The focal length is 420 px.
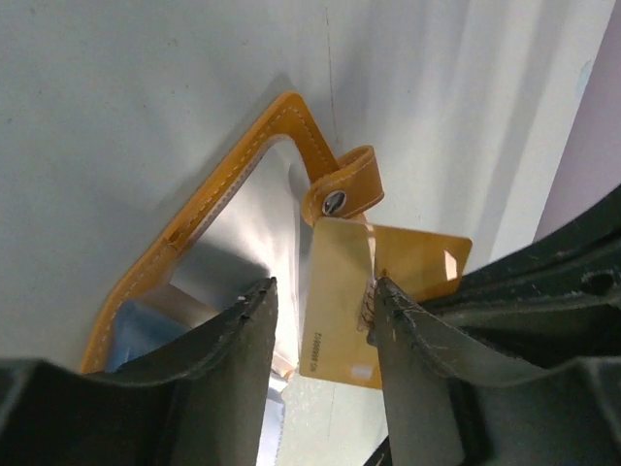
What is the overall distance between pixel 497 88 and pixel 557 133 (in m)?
0.226

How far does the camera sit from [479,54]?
0.217 metres

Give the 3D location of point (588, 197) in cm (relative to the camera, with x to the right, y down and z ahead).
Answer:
(37.1, -4.7, 54.0)

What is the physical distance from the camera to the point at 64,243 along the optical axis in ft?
0.304

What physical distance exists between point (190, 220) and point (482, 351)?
7.9cm

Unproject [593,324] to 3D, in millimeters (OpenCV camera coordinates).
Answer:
(92, 30, 131)

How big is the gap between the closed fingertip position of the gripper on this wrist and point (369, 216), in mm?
55

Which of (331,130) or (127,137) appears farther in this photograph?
(331,130)

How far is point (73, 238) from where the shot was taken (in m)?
0.094

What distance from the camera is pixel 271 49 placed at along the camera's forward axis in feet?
0.375

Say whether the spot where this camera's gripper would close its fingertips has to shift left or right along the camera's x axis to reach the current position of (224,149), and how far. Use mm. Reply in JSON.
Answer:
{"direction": "left", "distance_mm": 27}

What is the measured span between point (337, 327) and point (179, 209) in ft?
0.273

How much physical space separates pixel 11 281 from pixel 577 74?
48.4 cm

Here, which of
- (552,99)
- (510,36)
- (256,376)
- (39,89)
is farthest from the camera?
(552,99)

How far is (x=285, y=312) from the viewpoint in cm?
16.8

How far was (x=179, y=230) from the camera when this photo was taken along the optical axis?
114mm

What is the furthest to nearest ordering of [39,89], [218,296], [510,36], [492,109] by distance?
[492,109]
[510,36]
[218,296]
[39,89]

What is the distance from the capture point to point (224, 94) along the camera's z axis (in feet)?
0.358

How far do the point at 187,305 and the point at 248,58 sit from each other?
0.072 meters

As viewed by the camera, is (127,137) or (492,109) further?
(492,109)

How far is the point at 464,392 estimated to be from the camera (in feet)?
0.149

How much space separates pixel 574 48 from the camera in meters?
0.358

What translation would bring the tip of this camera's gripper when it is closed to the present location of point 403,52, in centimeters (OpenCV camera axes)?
(3.3, -9.0, 1.4)

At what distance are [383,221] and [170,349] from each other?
0.457 feet

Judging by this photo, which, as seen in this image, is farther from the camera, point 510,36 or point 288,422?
point 510,36

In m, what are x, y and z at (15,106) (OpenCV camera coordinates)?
(-0.053, -0.023, 0.077)

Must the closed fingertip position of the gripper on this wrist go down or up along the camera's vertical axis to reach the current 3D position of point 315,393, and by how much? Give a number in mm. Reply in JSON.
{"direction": "down", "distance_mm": 65}
